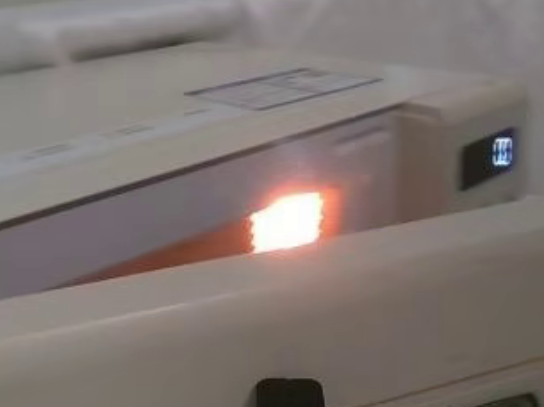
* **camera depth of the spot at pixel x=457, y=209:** 352 mm.
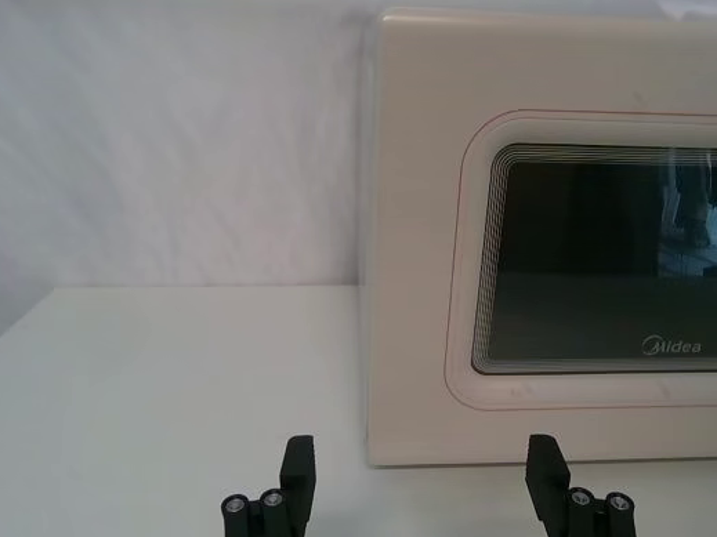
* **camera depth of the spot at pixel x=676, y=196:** 256 mm.
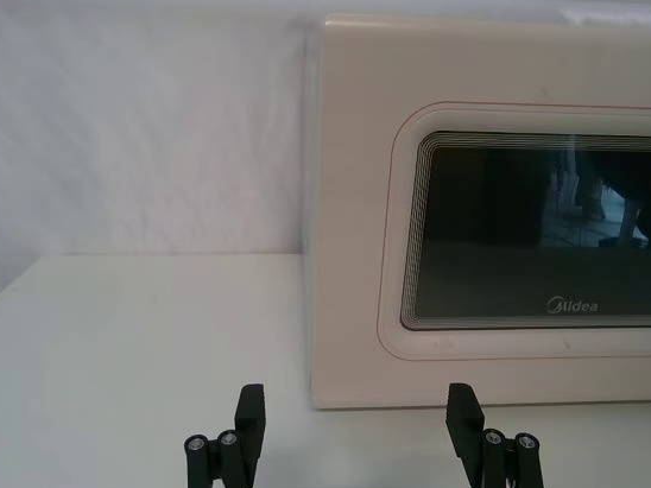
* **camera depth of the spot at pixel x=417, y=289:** 285 mm.
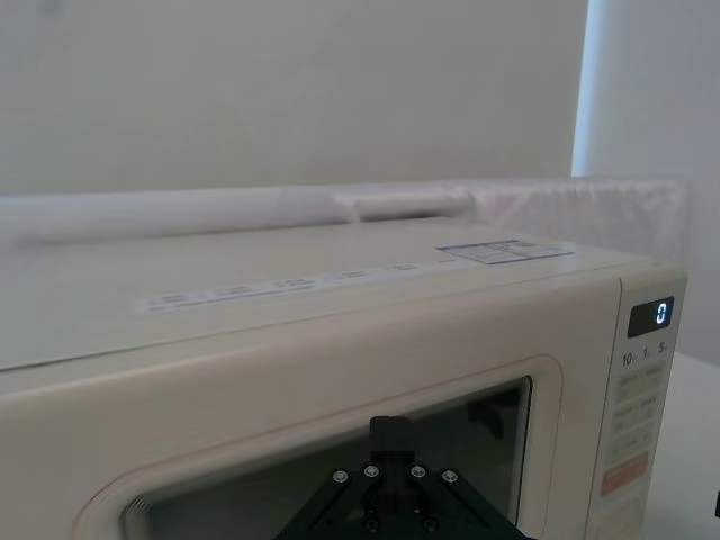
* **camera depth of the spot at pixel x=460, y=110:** 736 mm.
